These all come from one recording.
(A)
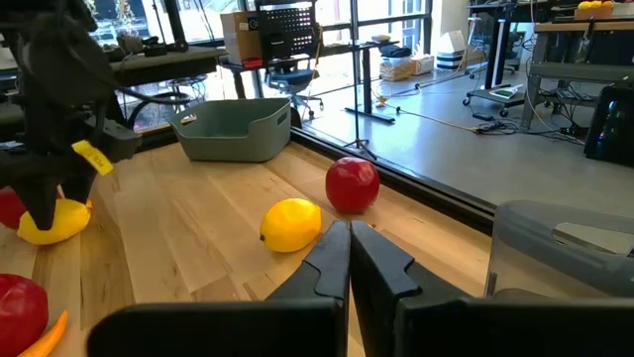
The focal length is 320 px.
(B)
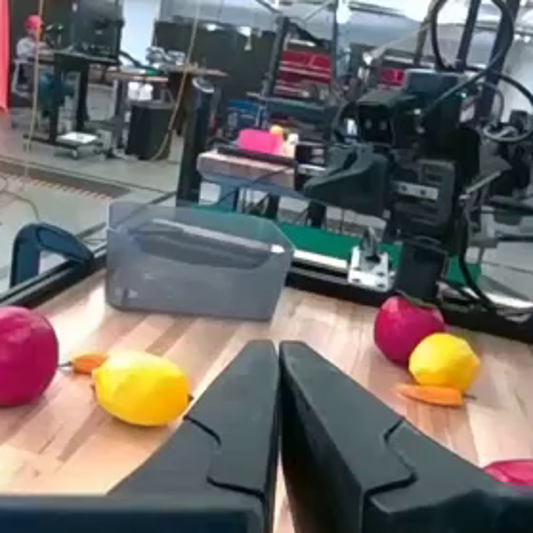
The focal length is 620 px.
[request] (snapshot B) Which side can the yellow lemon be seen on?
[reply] left
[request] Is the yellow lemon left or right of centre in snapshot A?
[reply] left
